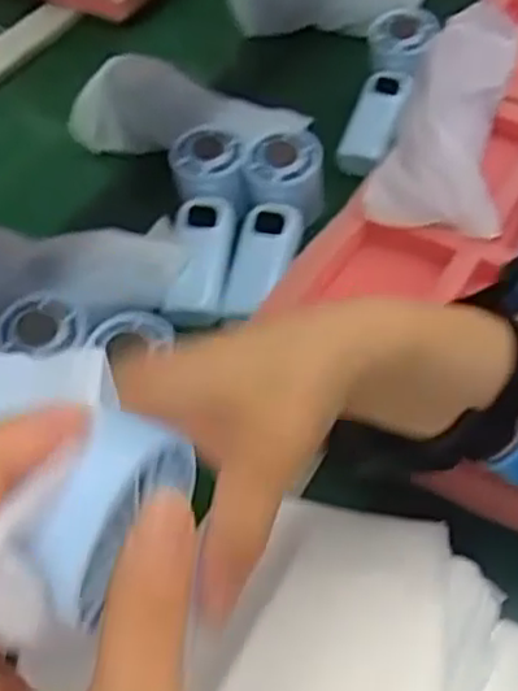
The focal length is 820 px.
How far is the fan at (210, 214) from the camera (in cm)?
58.0
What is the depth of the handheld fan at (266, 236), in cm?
58.9
